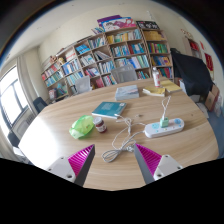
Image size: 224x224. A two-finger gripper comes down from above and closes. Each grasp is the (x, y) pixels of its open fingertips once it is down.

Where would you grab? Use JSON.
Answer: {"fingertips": [[158, 117], [171, 113]]}

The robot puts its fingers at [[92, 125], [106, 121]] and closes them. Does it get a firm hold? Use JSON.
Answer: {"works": true}

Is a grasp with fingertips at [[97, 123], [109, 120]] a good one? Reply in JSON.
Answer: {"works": false, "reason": "finger_hits_object"}

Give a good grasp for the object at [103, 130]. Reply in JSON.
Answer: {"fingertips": [[93, 126], [105, 120]]}

